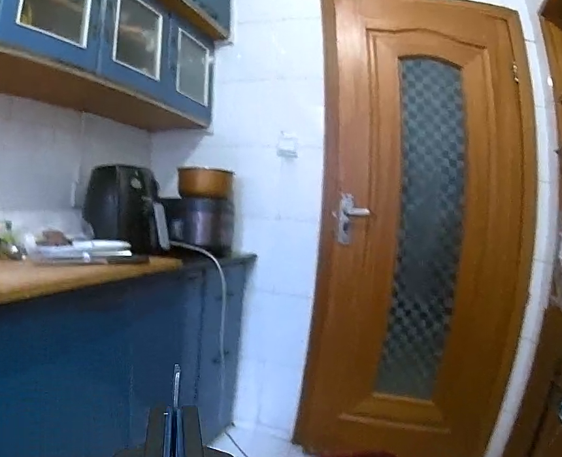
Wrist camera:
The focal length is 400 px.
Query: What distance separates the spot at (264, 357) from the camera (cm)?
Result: Roughly 165 cm.
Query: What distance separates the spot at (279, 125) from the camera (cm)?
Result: Roughly 164 cm.
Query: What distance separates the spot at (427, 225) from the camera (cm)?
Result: Roughly 145 cm.
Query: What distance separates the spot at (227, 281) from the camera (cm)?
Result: Roughly 147 cm.
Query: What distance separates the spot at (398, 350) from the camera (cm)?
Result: Roughly 146 cm.
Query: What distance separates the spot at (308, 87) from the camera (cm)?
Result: Roughly 160 cm.
